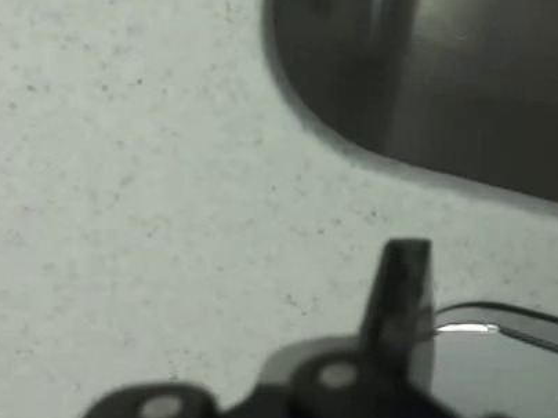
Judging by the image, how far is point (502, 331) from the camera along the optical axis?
0.31 m

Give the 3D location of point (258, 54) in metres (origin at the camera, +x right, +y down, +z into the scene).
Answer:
(-0.005, -0.044, 0.290)

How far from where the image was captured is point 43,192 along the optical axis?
1.101ft

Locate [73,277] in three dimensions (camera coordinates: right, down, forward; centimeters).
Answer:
(-6.4, 2.2, 35.1)

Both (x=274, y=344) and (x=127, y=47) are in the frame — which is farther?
(x=274, y=344)

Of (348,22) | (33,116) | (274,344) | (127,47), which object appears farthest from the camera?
(348,22)

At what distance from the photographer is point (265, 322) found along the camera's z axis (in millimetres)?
341

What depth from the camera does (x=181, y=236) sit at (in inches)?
13.02

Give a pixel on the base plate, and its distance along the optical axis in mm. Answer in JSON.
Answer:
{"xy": [557, 388], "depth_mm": 313}

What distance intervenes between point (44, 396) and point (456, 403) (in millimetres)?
146

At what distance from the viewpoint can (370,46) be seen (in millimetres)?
393

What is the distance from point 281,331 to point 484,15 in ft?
0.53

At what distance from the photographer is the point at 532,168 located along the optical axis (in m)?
0.36

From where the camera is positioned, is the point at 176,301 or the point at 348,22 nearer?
the point at 176,301

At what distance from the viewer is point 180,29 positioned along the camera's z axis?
293 mm

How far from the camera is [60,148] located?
325mm

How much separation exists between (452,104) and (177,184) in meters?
0.13

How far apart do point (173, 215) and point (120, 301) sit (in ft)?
0.13
